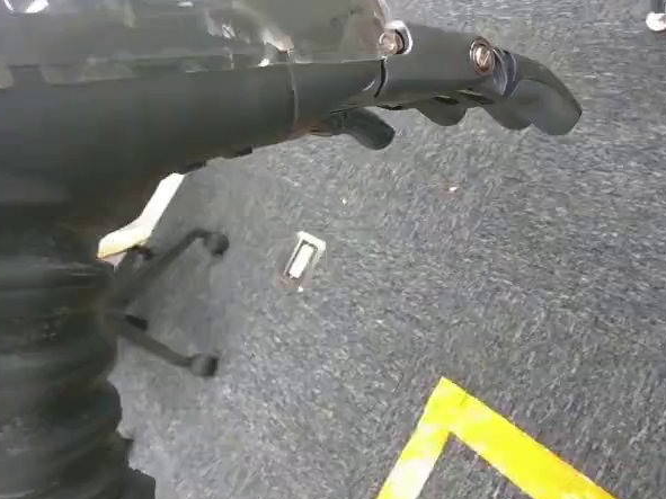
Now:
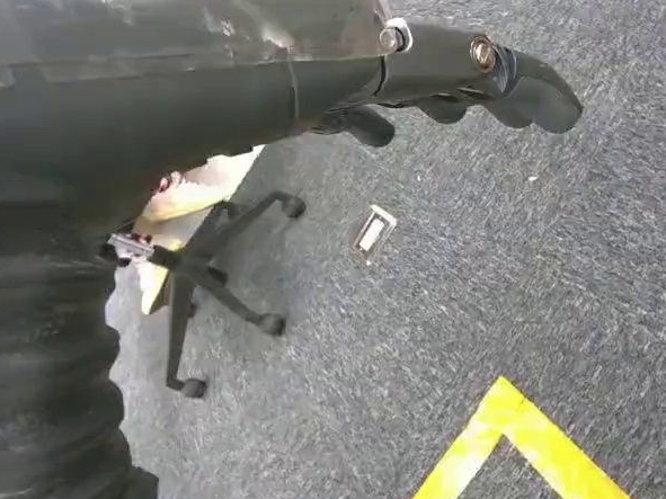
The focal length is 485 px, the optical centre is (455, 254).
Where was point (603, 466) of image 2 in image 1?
[546, 444]
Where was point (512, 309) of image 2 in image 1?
[446, 312]
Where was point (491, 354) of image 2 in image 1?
[431, 358]
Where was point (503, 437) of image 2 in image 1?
[451, 435]
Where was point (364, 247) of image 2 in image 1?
[294, 274]
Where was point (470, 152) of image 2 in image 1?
[392, 171]
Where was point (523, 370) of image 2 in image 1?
[463, 367]
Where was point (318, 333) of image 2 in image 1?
[254, 367]
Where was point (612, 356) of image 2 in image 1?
[542, 341]
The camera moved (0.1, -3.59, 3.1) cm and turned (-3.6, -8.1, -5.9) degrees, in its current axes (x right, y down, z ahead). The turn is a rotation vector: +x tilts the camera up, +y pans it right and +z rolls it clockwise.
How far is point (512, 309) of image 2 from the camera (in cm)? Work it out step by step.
Match in image 1: (446, 312)
Lens distortion: small
Without the rotation = (446, 312) rotated by (3.6, 8.1, 5.9) degrees = (510, 284)
Shift in y = 284 - 309 = -25 px
Pixels from centre = 284 - 254 = 30 px
Depth = (focal length · move down - pixels from centre · move ahead) / shift = (485 · (-3.59) - 30 · 3.1) / (-25) = (-1741.15 - 93) / (-25) = -1834.15 / (-25) = 73.4 cm
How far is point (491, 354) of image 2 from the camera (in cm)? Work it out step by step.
Match in image 1: (431, 358)
Lens distortion: small
Without the rotation = (431, 358) rotated by (3.6, 8.1, 5.9) degrees = (491, 327)
Shift in y = 327 - 354 = -27 px
Pixels from centre = 327 - 254 = 73 px
Depth = (focal length · move down - pixels from centre · move ahead) / shift = (485 · (-3.59) - 73 · 3.1) / (-27) = (-1741.15 - 226.3) / (-27) = -1967.45 / (-27) = 72.9 cm
